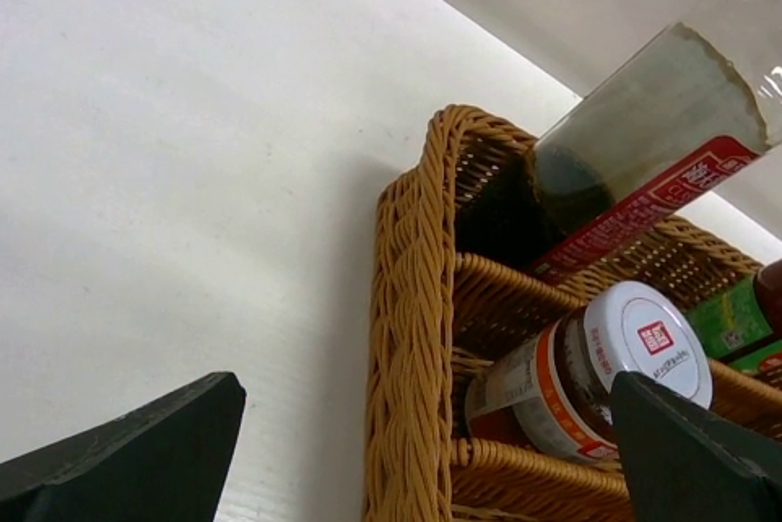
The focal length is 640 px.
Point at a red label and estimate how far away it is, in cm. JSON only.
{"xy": [724, 156], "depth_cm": 23.7}
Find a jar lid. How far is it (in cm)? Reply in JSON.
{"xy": [638, 332], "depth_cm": 24.3}
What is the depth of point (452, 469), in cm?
22.7
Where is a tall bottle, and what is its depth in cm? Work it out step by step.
Position in the image: (724, 87)
Endpoints: (673, 25), (768, 149)
Size in pixels = √((768 − 673)² + (149 − 25)²) = 156 px
Real size ≈ 6.0 cm
Distance = focal length × real size / size in pixels = 640 × 6.0 / 156 = 24.6 cm
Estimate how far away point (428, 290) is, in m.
0.249
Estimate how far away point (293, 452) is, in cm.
25.3
